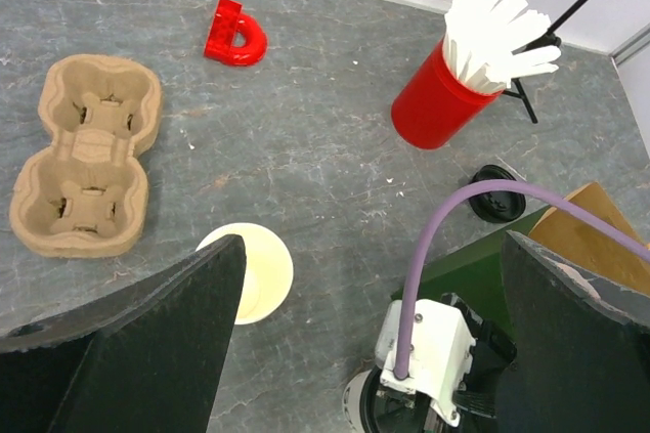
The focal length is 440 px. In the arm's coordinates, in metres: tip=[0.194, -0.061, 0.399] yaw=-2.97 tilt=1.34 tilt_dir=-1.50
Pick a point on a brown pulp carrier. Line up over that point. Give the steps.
Brown pulp carrier: at (84, 152)
Going straight down, the gripper lands at: (240, 350)
Error right in the image ≈ -0.176 m
Error up in the image ≈ 0.171 m
Image right, in the arm's axes = (cos(yaw), sin(yaw)) = (cos(-2.97), sin(-2.97)) = (-0.985, -0.171)
Image up, in the arm's axes = (-sin(yaw), cos(yaw)) = (0.171, -0.985)
Move = error right · image right + error up · image up = -0.176 · (-0.985, -0.171) + 0.171 · (0.171, -0.985) = (0.203, -0.138) m
New position = tip + move = (0.194, -0.061) + (0.203, -0.138) = (0.397, -0.199) m
Length of the move = √(0.203² + (-0.138)²) = 0.245 m
Lined up to begin with (within 0.02 m)? 0.245 ≥ 0.02, so no
